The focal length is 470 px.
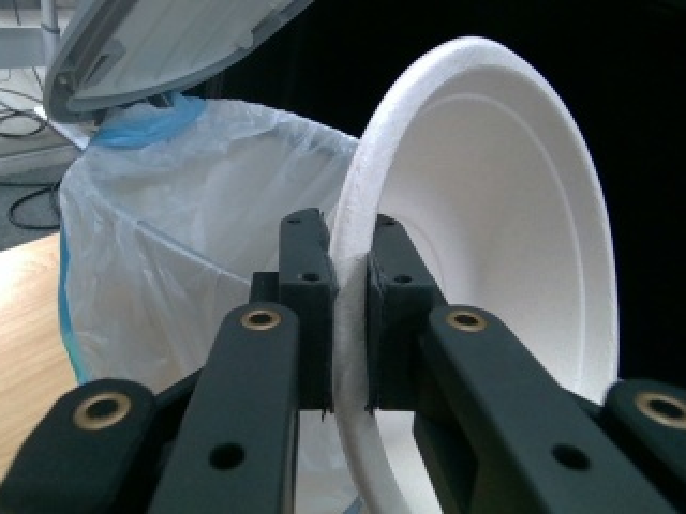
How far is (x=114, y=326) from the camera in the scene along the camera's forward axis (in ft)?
0.692

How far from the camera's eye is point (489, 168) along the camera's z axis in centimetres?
19.4

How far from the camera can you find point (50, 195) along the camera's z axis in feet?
5.083

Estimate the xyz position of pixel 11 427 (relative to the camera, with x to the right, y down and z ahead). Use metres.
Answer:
(-0.253, 0.131, 0.334)

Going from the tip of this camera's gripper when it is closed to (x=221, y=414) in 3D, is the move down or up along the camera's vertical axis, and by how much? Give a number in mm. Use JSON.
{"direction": "down", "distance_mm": 24}

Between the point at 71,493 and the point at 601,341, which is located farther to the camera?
the point at 601,341

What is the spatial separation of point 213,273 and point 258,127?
170mm

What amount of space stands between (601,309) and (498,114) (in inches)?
3.62

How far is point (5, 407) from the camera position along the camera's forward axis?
34.4 centimetres

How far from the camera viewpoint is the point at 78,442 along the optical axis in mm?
52

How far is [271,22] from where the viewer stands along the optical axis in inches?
11.48

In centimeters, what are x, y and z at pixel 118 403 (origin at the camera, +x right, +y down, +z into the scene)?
(-3.0, 1.9, 5.9)

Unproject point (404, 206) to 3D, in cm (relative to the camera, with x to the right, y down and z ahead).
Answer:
(2.4, -2.0, 18.9)

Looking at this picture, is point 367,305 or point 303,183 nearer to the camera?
point 367,305

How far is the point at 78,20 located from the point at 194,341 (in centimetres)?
12.6

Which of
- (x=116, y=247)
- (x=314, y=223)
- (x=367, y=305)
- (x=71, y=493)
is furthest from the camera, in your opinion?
(x=116, y=247)

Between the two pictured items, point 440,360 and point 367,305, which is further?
point 367,305

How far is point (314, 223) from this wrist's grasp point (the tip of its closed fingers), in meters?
0.009

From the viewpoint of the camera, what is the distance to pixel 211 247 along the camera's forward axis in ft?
1.141

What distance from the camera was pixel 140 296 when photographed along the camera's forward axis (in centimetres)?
19.7

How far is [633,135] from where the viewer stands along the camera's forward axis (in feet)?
2.862

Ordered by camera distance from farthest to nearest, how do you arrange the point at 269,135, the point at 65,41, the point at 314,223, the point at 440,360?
the point at 269,135, the point at 65,41, the point at 314,223, the point at 440,360

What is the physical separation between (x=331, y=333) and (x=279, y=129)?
26.9cm

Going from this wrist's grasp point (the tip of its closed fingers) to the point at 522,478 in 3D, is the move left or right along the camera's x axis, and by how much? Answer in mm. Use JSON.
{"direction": "right", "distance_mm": 23}

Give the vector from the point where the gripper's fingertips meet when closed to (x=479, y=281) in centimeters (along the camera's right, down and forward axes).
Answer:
(6.4, 1.6, 10.3)

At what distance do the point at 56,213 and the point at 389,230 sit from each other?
1.703 m

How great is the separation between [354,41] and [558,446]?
116.2 centimetres
